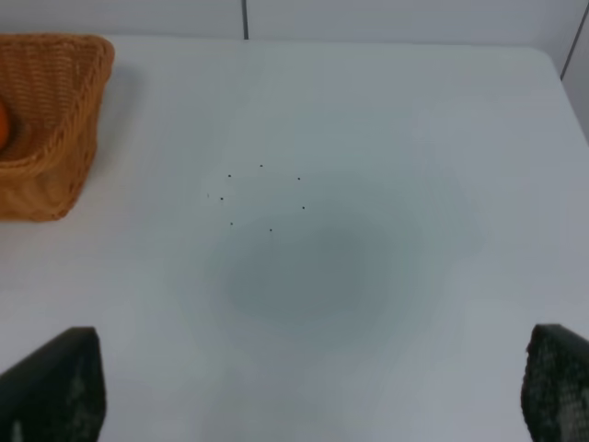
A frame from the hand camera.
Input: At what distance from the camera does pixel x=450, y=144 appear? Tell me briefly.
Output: Roughly 55.7cm from the viewpoint.
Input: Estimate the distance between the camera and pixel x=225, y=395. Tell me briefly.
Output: About 38.9cm from the camera.
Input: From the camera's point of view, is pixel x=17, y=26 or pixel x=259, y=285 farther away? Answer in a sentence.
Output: I'd go with pixel x=17, y=26.
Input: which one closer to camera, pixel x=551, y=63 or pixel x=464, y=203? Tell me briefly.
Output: Looks like pixel x=464, y=203.
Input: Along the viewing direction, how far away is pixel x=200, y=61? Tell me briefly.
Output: About 65.9cm.
